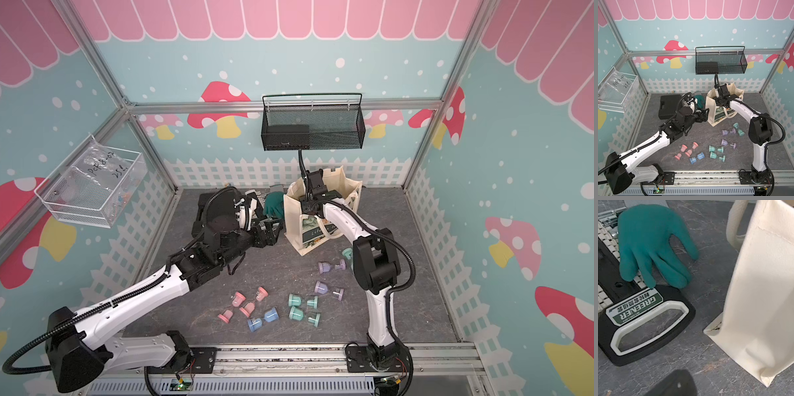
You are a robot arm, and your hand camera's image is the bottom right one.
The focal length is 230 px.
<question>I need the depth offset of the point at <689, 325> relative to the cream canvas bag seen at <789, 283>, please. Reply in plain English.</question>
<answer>Approximately 19.2 centimeters.</answer>
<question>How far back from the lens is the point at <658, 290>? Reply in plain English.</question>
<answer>It's 37.7 centimeters away.</answer>
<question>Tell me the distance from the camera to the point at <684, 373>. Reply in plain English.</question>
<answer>That's 9.2 centimeters.</answer>
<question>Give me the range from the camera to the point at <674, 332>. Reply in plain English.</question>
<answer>35.1 centimeters or so.</answer>
